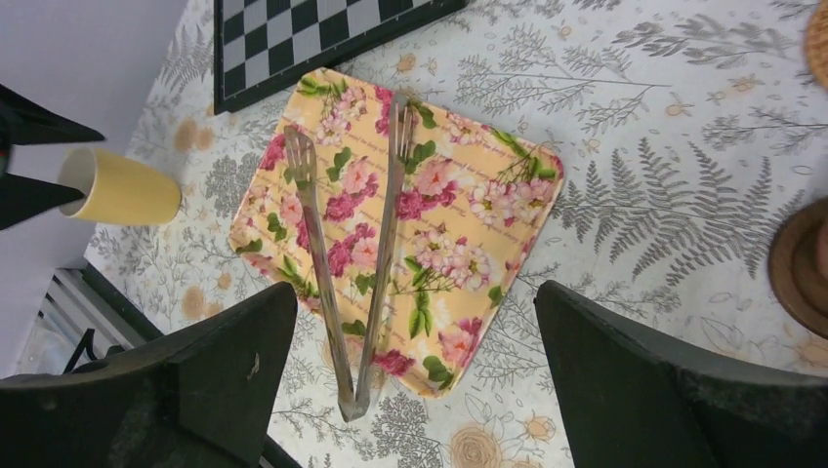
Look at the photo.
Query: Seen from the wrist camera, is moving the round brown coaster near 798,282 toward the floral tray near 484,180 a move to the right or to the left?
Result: Left
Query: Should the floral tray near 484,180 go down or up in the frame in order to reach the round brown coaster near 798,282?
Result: Down
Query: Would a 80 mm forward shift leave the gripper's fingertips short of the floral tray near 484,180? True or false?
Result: True
